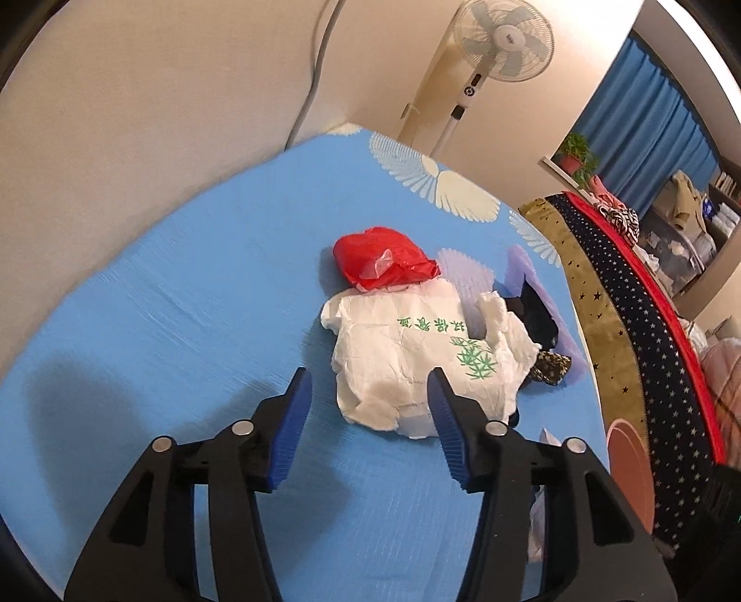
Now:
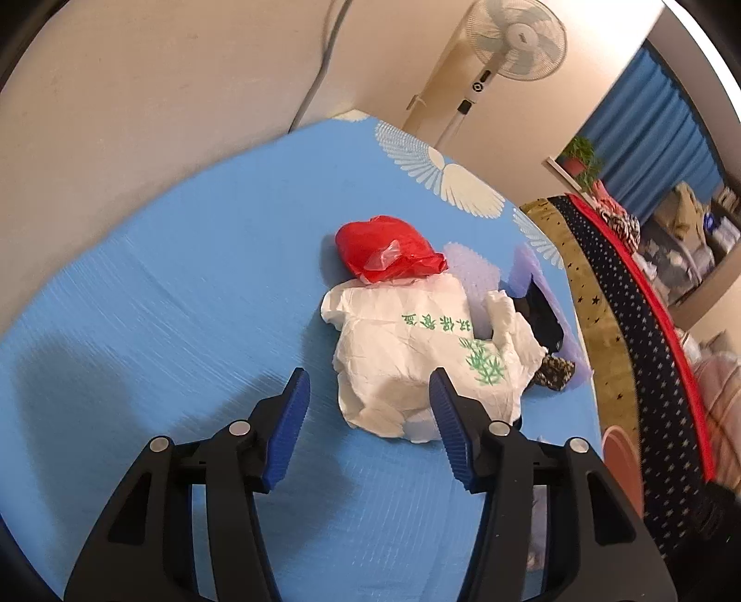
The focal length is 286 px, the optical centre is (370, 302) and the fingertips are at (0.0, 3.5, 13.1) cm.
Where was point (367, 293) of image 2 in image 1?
[363, 300]
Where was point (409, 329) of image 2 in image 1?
[402, 330]
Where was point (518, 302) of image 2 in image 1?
[511, 302]
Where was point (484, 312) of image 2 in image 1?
[477, 312]
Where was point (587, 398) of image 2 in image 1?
[589, 392]
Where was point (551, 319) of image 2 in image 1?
[545, 316]
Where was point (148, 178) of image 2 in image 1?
[154, 201]
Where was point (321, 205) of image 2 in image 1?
[319, 219]
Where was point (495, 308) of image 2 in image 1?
[487, 308]
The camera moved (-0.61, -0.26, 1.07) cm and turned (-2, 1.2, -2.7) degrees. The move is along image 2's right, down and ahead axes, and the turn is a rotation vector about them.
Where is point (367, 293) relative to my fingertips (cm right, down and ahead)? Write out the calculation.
Same point in image 1: (363, 300)
Lens distortion: small
With the camera's turn undone = (363, 300) rotated by (2, -1.2, 2.7) degrees = (357, 290)
Parallax in x = 357 - 367 = -10 px
Pixels from centre = 357 - 370 = -13 px
Depth = (focal length * move right - pixels from centre * move ahead) / parallax = (286 * (-0.61) - (-13) * 1.07) / (-10) = (-174.46 - (-13.91)) / (-10) = -160.55 / (-10) = 16.1 cm
Right of the camera = (x - centre x) * depth / focal length = (367 - 370) * 16.1 / 286 = -0.2 cm
Down from the camera = (y - centre y) * depth / focal length = (293 - 302) * 16.1 / 286 = -0.5 cm
Offset = (right, down, depth) - fingertips = (-0.2, -0.5, 16.1) - (0.0, 3.5, 13.1) = (-0.2, -4.0, 3.0) cm
Would the fingertips close on that exact spot? no
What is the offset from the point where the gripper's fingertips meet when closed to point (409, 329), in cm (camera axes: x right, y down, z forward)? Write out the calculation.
Same point in image 1: (402, 330)
Lens distortion: too large to triangulate
Depth ≈ 14.3 cm
Right of the camera = (x - centre x) * depth / focal length = (409 - 370) * 14.3 / 286 = 2.0 cm
Down from the camera = (y - centre y) * depth / focal length = (329 - 302) * 14.3 / 286 = 1.4 cm
Offset = (right, down, depth) - fingertips = (2.0, 1.4, 14.3) - (0.0, 3.5, 13.1) = (2.0, -2.1, 1.2) cm
Would the fingertips close on that exact spot? no
